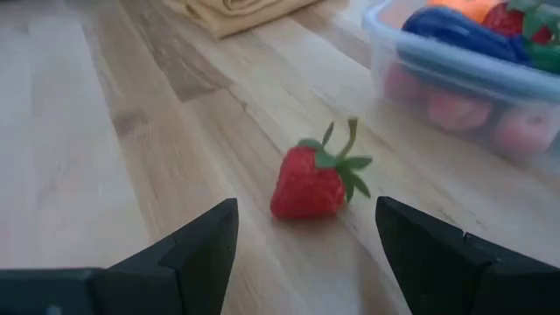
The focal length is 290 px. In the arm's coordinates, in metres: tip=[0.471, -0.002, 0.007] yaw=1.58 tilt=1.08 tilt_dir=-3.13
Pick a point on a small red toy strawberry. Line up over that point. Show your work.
Small red toy strawberry: pixel (308, 182)
Going straight down, the gripper lands at: (304, 236)
Offset right in the picture ≈ 0.001 m
Offset up in the picture ≈ 0.013 m
Picture right, in the arm's axes = (cos(yaw), sin(yaw)) = (cos(1.58), sin(1.58)) = (-0.009, 1.000)
Picture up, in the arm's axes = (-sin(yaw), cos(yaw)) = (-1.000, -0.009)
Move = offset right · picture right + offset up · picture up = 0.001 · (-0.009, 1.000) + 0.013 · (-1.000, -0.009) = (-0.013, 0.001) m
Goal = tip + move = (0.471, -0.002) + (-0.013, 0.001) = (0.458, -0.001) m
Length of the move = √((-0.013)² + 0.001²) = 0.013 m
Lined up before moving (within 0.02 m)? 0.013 < 0.02, so yes
